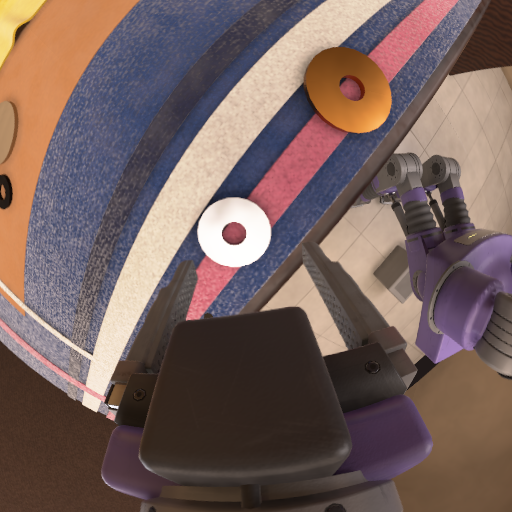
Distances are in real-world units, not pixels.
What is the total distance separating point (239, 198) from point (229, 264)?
0.073 m

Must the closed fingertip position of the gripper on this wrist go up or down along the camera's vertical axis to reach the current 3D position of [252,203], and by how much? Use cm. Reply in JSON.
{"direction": "up", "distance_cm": 5.6}

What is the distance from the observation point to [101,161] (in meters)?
0.199

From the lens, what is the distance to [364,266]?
1.124 metres

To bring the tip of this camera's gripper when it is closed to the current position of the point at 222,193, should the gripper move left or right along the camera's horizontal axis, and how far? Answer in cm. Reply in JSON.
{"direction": "left", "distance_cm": 2.9}

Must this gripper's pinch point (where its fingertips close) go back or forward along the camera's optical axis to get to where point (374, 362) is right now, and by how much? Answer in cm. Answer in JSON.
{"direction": "back", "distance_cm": 11.6}

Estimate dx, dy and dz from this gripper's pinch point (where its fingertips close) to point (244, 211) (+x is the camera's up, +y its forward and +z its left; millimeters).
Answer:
(48, 55, 6)

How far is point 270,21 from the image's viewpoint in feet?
0.473

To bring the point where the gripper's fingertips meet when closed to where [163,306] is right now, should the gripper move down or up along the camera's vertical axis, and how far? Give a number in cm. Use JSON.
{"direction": "down", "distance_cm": 2.3}

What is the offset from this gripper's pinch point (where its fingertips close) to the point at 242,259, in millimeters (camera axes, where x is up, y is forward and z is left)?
(0, 76, 9)

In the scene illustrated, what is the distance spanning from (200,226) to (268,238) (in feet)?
0.235

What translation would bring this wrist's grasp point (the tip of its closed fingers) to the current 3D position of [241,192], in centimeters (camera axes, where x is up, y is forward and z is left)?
(6.9, 5.9, 0.9)

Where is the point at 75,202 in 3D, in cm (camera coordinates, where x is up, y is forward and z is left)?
(6.6, 21.4, 22.4)

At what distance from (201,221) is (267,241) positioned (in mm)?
72

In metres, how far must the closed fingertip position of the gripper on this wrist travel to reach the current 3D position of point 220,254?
0.080

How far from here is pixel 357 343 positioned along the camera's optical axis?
0.078 m

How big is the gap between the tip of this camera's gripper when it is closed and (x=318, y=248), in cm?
5.2

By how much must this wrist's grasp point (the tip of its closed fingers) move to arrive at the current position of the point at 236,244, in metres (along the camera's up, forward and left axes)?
(0.016, 0.072, 0.015)

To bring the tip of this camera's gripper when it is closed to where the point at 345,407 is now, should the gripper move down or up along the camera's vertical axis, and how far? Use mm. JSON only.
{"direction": "down", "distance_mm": 33}

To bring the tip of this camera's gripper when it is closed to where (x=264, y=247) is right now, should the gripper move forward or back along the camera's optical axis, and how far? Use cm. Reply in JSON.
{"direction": "forward", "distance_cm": 7.2}
